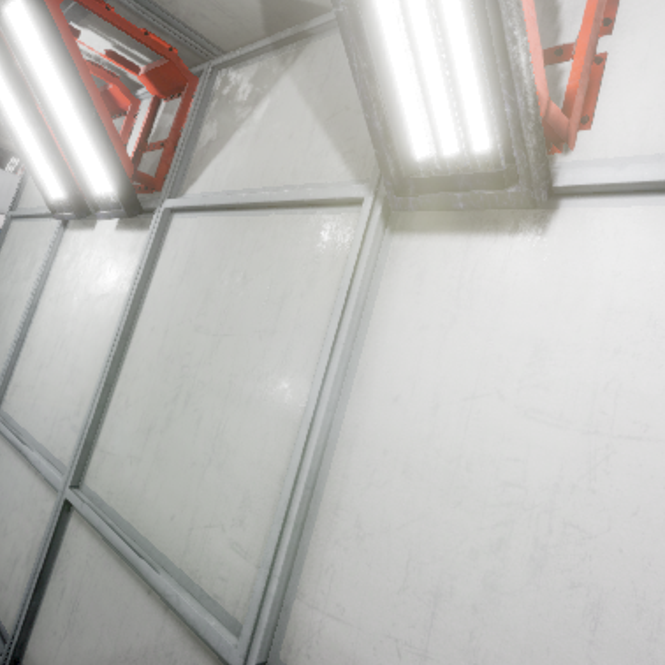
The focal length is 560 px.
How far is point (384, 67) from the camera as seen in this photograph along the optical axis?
1.79 meters

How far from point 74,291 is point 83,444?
1.51m

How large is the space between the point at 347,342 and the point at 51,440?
286 cm

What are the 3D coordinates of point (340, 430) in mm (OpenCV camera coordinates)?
(41, 363, 2178)

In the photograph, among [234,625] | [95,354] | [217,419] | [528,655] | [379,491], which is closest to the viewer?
[528,655]

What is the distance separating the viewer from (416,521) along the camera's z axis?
1.84m

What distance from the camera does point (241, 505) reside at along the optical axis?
2.49 m

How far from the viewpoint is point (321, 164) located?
270 cm

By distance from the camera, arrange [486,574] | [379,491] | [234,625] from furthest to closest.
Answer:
[234,625] > [379,491] > [486,574]

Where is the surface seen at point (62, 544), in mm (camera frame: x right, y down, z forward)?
(-1577, 1239, 3607)

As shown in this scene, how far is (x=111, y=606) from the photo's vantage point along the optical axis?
3031mm

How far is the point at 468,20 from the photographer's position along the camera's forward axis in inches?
60.5

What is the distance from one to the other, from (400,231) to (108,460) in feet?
7.58

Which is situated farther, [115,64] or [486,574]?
[115,64]

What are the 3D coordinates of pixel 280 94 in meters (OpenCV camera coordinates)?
(-0.28, -1.37, 3.16)

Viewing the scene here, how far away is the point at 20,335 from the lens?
204 inches

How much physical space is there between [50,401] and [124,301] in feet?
3.79

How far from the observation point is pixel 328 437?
221cm

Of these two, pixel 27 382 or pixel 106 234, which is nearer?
pixel 106 234

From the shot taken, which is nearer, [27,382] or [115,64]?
[115,64]

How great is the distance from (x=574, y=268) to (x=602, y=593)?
88cm

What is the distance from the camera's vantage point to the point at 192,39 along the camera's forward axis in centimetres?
367

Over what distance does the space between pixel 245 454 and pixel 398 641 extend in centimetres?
105
